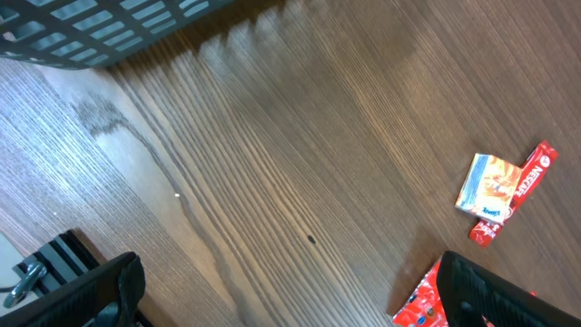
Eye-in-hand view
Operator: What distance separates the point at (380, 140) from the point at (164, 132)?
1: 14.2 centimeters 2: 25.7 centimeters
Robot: 2
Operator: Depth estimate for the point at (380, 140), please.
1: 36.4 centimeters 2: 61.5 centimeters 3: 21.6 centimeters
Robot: 1
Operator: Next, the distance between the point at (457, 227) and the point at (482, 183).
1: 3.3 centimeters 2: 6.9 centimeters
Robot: 2
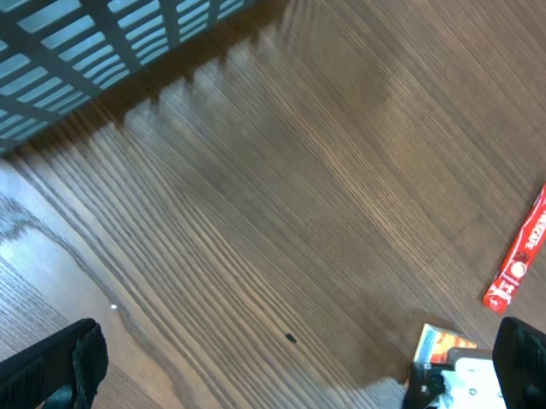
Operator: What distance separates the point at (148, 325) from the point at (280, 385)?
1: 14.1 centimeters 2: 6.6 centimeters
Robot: 1
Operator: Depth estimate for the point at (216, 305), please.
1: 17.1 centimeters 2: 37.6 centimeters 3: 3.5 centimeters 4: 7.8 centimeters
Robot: 2
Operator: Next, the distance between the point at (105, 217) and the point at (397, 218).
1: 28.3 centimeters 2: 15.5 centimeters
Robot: 1
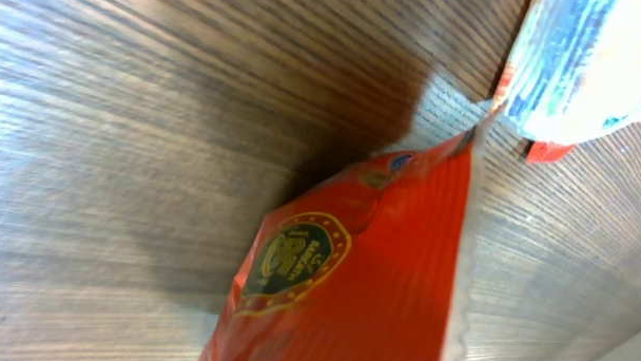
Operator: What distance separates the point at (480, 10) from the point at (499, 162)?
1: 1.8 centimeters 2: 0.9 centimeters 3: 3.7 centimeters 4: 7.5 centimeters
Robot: 4
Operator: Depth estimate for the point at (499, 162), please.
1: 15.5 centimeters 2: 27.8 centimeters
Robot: 1
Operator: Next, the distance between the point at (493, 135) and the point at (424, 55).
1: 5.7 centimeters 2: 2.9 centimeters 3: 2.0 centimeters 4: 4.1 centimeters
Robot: 1
